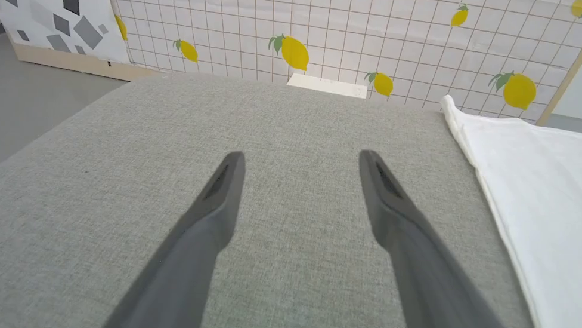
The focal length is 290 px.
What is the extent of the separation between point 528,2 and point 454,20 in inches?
5.86

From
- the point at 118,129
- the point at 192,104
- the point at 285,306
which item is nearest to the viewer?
the point at 285,306

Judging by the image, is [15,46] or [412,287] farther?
[15,46]

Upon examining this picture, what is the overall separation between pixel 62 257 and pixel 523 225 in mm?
281

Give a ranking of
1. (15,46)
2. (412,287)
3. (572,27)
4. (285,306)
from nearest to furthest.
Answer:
(412,287) < (285,306) < (572,27) < (15,46)

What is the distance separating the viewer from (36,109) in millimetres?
904

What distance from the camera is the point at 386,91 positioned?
0.812 metres

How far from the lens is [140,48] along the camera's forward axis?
929 mm

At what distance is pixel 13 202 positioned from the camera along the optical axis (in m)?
0.194

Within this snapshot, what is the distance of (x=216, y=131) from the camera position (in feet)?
0.866

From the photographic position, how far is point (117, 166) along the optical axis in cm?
22.3

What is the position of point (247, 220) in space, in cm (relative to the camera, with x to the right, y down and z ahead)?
(-2.7, 3.5, 18.9)

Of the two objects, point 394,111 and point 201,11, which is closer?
point 394,111

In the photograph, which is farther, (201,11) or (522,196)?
(201,11)

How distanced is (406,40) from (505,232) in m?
0.652

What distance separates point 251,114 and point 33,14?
117.6 cm

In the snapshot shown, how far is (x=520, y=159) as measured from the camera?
24.6 cm

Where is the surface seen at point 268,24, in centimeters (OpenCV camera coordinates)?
(-6.4, -38.1, 77.4)

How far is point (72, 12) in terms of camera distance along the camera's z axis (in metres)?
0.898

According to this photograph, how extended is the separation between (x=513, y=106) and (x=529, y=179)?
67.3cm

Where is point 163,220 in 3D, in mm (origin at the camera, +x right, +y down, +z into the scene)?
(-80, 35, 186)

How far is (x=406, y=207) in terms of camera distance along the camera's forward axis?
88mm

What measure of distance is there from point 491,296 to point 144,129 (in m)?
0.280
